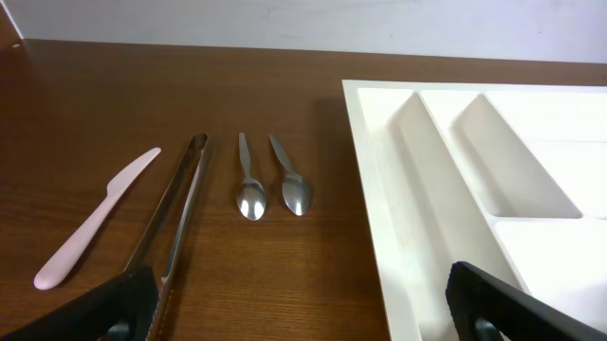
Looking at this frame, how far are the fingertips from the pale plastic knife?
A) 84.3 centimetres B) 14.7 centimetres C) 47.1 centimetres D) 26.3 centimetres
D
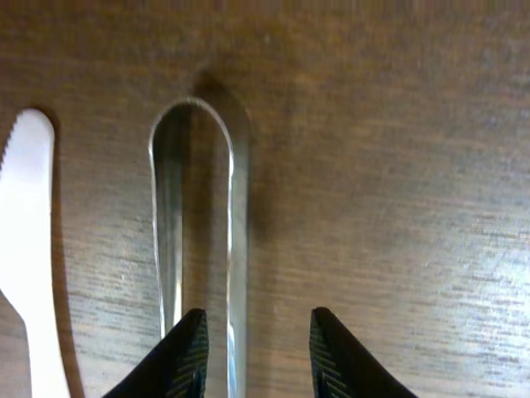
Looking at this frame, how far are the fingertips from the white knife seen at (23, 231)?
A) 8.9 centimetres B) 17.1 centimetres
A
